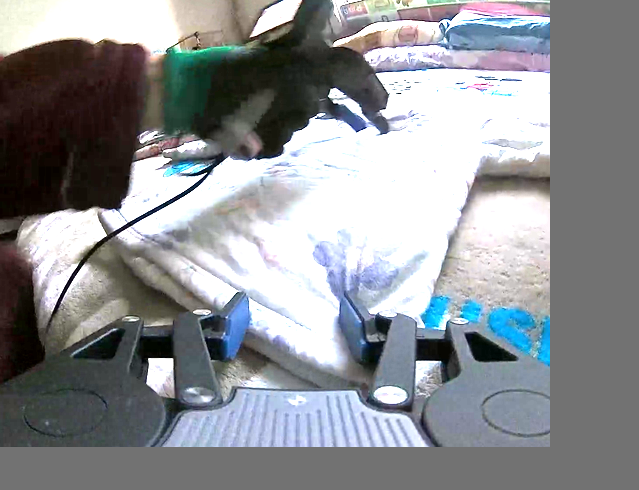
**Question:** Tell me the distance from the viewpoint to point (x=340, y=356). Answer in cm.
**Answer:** 12.1 centimeters

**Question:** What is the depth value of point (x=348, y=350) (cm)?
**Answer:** 12.3 centimeters

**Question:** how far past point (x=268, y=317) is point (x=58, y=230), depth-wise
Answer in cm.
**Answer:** 26.9 centimeters

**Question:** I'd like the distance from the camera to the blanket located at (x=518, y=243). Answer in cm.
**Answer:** 14.3 centimeters

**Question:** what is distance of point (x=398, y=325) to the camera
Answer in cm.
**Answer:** 8.7 centimeters

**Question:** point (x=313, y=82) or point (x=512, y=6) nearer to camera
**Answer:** point (x=313, y=82)

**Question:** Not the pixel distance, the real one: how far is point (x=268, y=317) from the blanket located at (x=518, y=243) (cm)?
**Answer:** 14.0 centimeters

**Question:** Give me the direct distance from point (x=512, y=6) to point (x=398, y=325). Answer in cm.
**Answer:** 169.6 centimeters

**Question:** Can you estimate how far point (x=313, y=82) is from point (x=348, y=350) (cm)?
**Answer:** 20.1 centimeters

